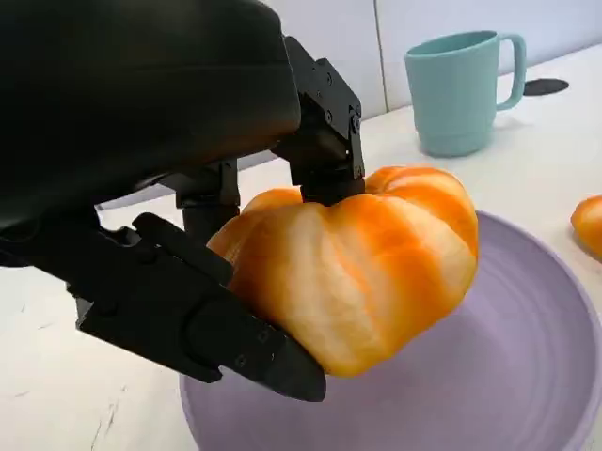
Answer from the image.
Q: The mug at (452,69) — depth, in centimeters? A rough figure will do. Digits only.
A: 30
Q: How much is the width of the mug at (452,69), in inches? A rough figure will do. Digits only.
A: 4
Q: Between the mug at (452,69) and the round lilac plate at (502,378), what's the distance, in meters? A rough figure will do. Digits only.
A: 0.24
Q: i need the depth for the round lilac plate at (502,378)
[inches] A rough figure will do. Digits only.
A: 7
